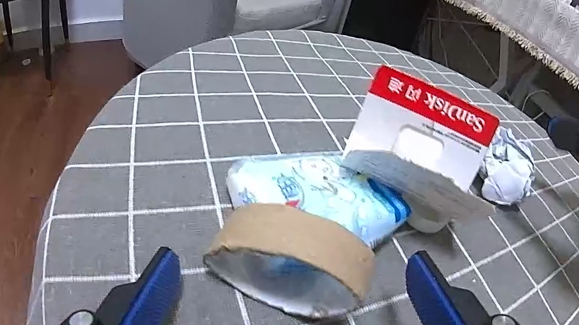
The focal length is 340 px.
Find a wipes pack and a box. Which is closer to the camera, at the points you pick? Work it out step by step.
Wipes pack: pixel (321, 192), depth ≈ 14.2 cm
Box: pixel (425, 145), depth ≈ 17.4 cm
Comparison: 14.2 < 17.4
Closer: wipes pack
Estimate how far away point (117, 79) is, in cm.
111.3
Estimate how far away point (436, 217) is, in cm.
15.8
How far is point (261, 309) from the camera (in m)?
0.120
